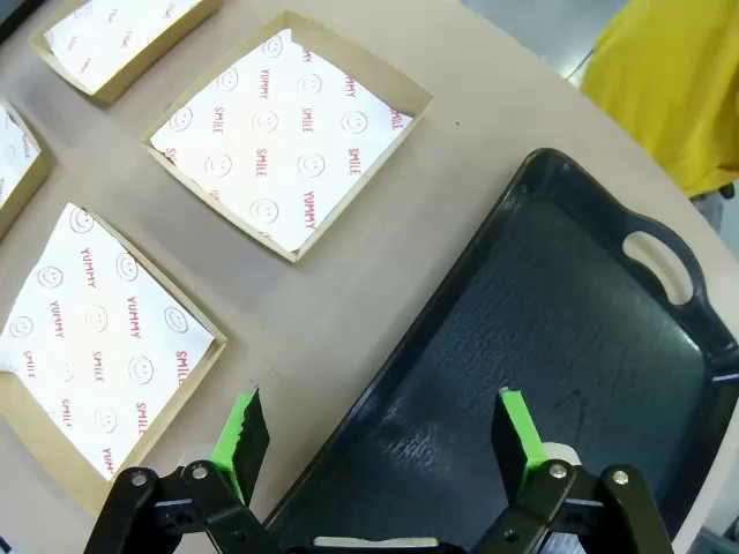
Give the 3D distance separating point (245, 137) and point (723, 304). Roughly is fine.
~17 inches
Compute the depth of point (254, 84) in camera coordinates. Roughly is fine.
About 11 inches.
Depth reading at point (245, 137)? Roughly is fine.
10 inches, roughly.
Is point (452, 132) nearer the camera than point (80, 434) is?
no
